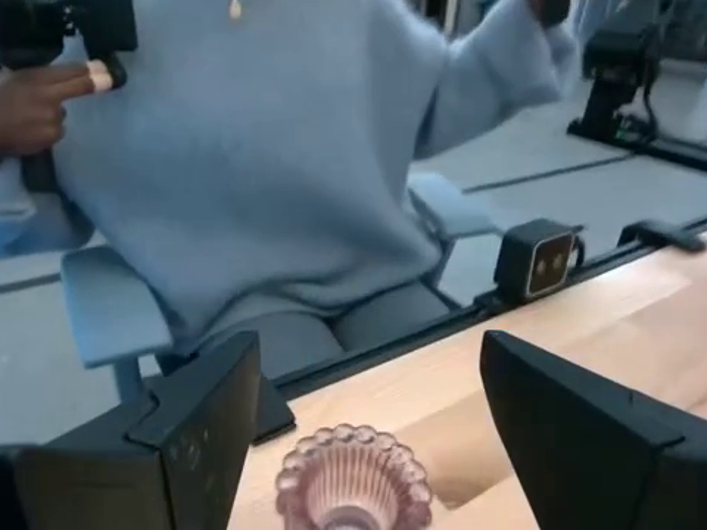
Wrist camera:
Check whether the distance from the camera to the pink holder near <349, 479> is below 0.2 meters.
Yes
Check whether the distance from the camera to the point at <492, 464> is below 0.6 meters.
Yes
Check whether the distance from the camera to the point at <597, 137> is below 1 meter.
Yes
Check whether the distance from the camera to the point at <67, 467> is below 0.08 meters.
Yes
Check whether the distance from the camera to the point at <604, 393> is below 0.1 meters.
Yes
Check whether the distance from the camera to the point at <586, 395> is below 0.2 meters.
Yes
